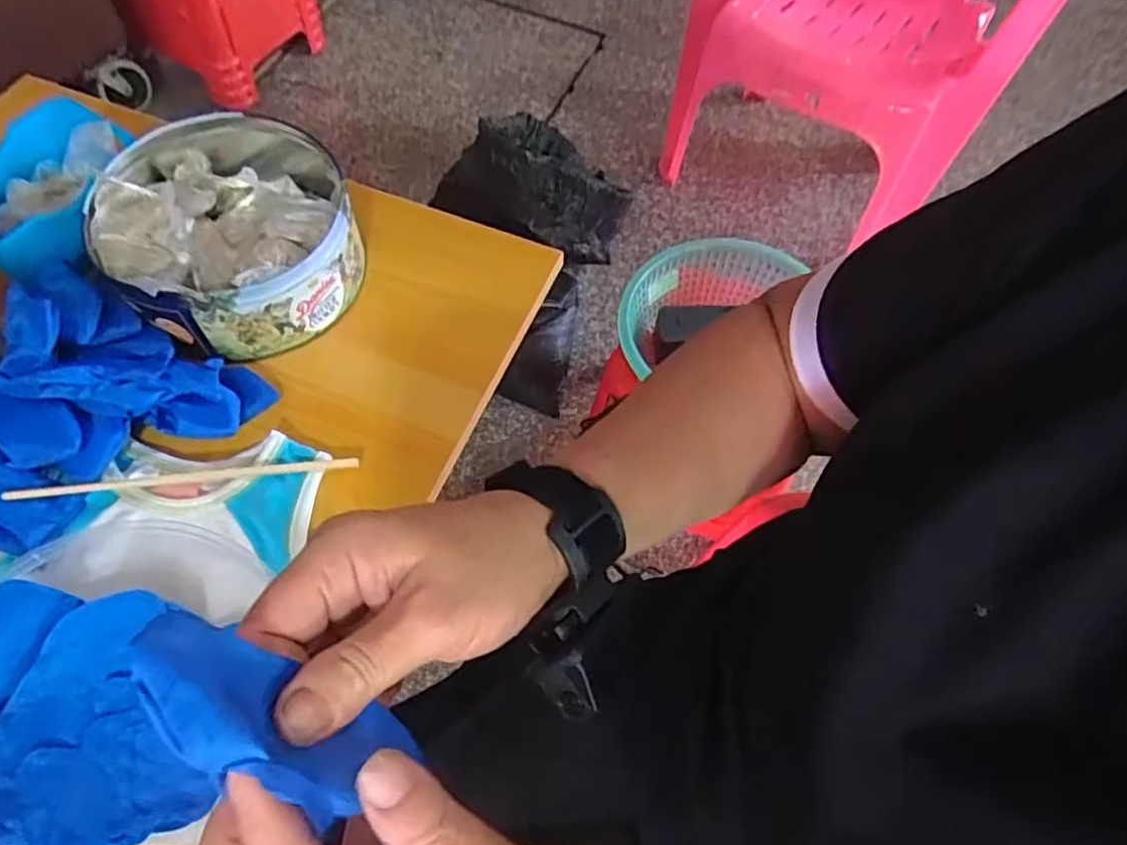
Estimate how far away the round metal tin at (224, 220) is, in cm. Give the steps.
Edges: (84, 239), (363, 239)
Physical size ≈ 22.7 cm
Size in the image = 363 - 84 = 279 px
Focal length ≈ 650 px
Distance from the camera = focal length × physical size / size in the image = 650 × 22.7 / 279 = 52.9 cm
